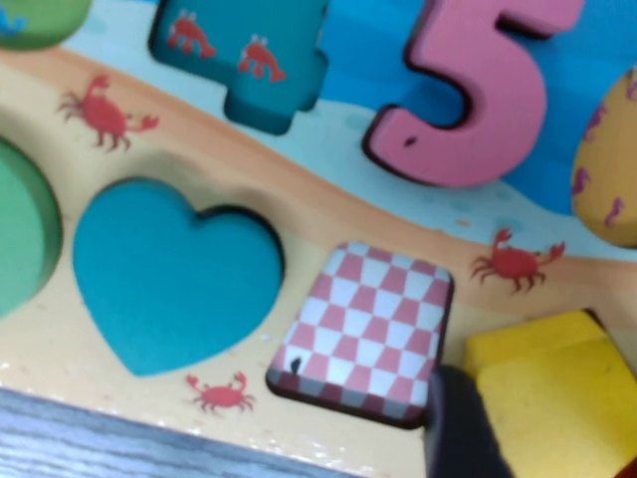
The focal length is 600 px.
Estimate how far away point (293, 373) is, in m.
0.11
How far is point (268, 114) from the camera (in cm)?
10.1
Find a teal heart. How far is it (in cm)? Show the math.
Pixel: (177, 283)
Opposite edges: (88, 308), (264, 220)
Apparent size = √((264 - 88)² + (308 - 220)²) = 197 px
Real size ≈ 3.2 cm
Distance = focal length × real size / apparent size = 600 × 3.2 / 197 = 9.7 cm
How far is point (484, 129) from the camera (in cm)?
9.4
